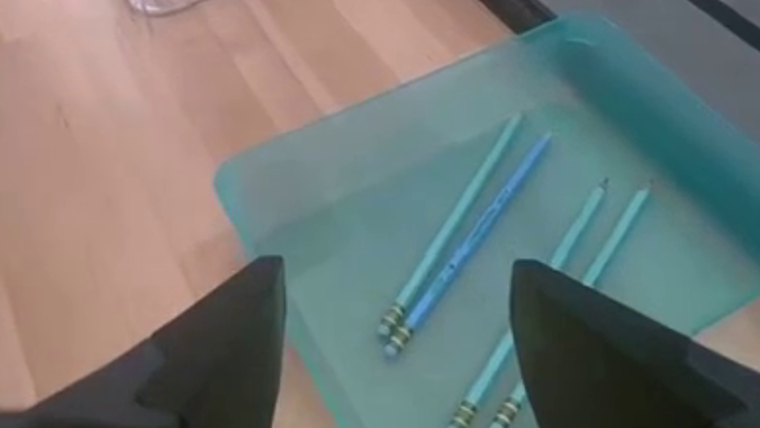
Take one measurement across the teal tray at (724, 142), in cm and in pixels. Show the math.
Real span ≈ 26.0 cm
Opposite edges: (296, 347), (729, 122)
Span in the image = √((729 − 296)² + (347 − 122)²) = 488 px
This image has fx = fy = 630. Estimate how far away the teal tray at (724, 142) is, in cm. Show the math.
Distance = focal length × real span / span in the image = 630 × 26.0 / 488 = 33.6 cm
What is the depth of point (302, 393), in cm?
31.7
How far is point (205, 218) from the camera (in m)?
0.378
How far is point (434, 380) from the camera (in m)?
0.319
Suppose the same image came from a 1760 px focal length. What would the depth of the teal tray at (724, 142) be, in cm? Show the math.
Distance = focal length × real span / span in the image = 1760 × 26.0 / 488 = 93.8 cm
